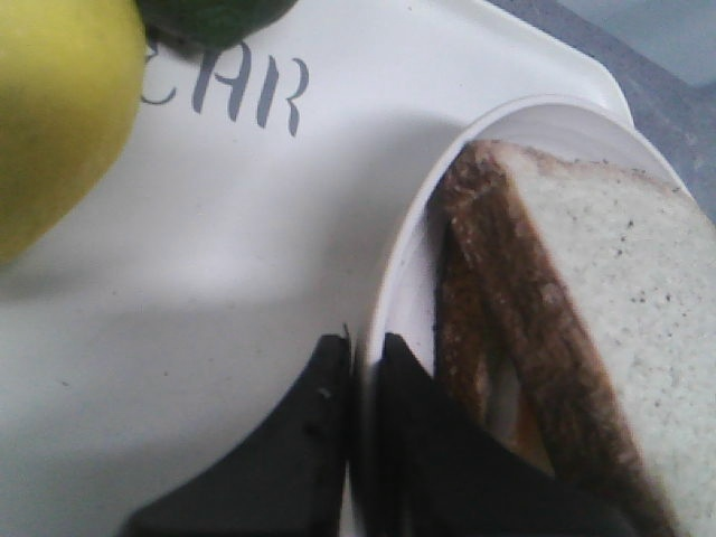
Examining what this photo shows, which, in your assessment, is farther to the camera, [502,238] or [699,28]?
[699,28]

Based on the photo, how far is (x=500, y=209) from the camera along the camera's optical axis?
0.465ft

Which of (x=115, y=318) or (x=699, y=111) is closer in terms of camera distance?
(x=115, y=318)

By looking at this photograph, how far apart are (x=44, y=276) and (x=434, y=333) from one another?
0.334ft

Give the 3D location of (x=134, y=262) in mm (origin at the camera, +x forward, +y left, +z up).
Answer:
(149, 60, -5)

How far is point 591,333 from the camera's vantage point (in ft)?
0.420

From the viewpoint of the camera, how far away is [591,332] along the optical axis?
0.128m

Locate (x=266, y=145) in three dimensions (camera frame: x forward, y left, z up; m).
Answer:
(0.186, 0.031, 0.033)

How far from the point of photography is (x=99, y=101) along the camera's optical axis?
0.099 metres

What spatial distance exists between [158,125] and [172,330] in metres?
0.060

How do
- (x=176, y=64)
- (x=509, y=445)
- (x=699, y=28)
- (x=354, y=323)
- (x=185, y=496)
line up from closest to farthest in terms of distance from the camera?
(x=185, y=496) → (x=509, y=445) → (x=176, y=64) → (x=354, y=323) → (x=699, y=28)

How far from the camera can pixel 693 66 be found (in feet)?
1.658

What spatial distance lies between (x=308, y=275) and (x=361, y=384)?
0.078 meters

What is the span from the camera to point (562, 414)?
0.405 ft

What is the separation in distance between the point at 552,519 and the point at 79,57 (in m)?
0.099

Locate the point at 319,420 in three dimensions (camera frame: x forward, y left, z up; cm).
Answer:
(8.4, 0.6, -2.7)

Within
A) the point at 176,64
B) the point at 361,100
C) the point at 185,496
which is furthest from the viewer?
the point at 361,100

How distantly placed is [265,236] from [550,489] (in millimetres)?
128

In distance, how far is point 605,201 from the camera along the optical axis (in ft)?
0.536

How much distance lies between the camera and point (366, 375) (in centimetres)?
11.1

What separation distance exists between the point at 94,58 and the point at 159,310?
0.242 feet

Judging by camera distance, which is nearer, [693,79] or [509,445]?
[509,445]

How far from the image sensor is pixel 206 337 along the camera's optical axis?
0.515ft
